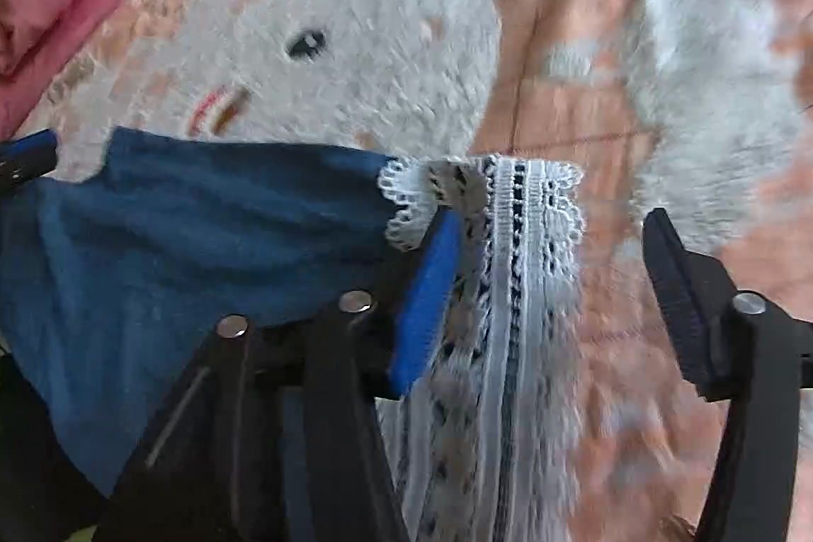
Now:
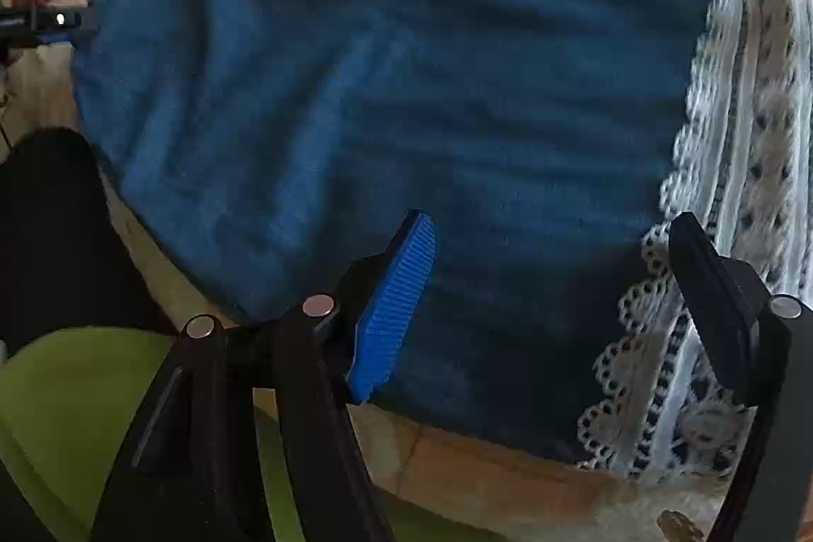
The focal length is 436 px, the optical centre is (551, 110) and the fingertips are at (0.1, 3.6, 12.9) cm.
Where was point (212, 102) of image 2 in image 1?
[78, 360]
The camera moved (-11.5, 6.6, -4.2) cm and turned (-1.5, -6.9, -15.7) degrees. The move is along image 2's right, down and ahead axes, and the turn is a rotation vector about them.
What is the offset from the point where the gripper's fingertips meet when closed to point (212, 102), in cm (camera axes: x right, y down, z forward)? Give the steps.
Match in image 1: (78, 360)
Lens distortion: too large to triangulate
Estimated depth ≈ 17.9 cm
Right of the camera ≈ -18.0 cm
Down from the camera ≈ -0.4 cm
Offset = (right, down, depth) − fingertips = (-18.0, -0.4, 17.9) − (0.1, 3.6, 12.9) = (-18.1, -4.0, 5.0) cm
Would the fingertips close on that exact spot? no
